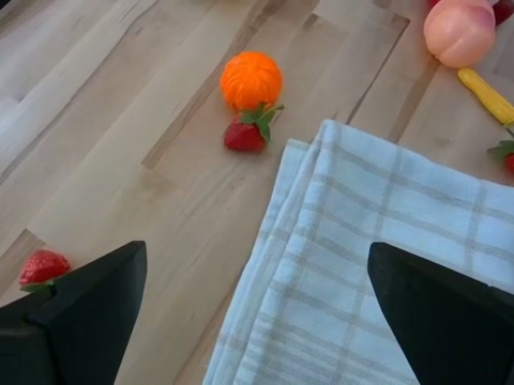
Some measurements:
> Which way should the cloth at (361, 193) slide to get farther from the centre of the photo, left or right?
right
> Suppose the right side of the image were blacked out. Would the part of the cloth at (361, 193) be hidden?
yes
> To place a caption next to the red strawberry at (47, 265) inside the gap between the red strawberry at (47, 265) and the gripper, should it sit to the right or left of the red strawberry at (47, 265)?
right
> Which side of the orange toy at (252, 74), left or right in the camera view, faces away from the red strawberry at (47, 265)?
right
